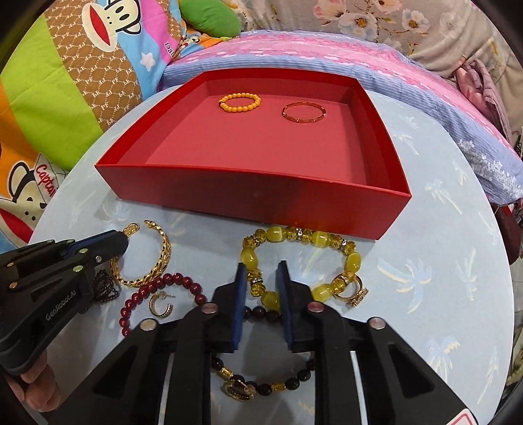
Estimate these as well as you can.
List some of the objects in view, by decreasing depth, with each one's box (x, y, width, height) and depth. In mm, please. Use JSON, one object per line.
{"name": "yellow bead bracelet", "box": [219, 93, 42, 20], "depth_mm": 255}
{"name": "red box", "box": [96, 68, 315, 171], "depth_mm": 205}
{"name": "gold bracelet", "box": [240, 226, 128, 85], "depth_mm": 136}
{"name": "gold bracelet", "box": [110, 220, 62, 67], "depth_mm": 131}
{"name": "gold ring", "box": [149, 291, 26, 27], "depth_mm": 121}
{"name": "dark red bead bracelet", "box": [119, 273, 88, 63], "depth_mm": 120}
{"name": "gold ring", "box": [333, 275, 35, 32], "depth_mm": 113}
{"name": "black bead bracelet", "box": [211, 306, 104, 95], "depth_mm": 85}

